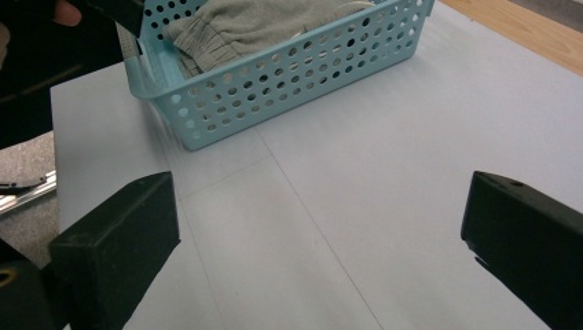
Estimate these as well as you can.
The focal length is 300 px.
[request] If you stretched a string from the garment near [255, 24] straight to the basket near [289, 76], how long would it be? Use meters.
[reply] Looks like 0.115 m.
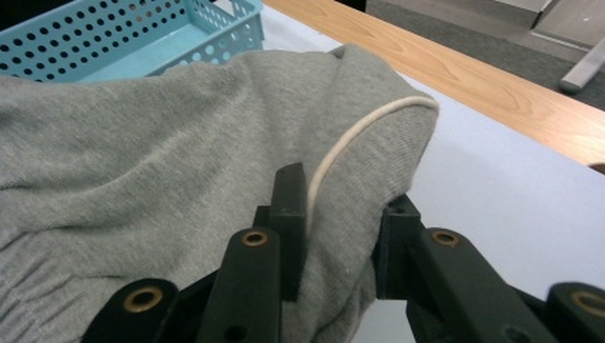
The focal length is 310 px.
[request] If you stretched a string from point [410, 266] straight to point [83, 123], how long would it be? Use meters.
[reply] Looks like 0.170 m.
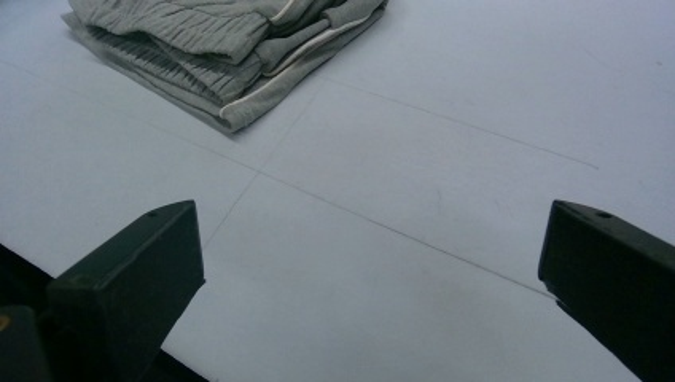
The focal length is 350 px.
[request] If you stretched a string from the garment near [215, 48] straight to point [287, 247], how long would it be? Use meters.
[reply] Looks like 0.139 m.
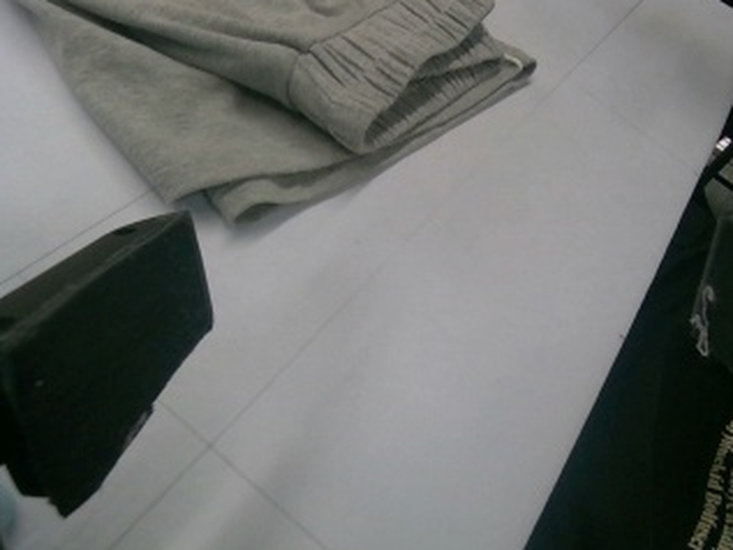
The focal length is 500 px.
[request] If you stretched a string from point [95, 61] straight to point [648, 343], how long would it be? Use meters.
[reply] Looks like 0.277 m.
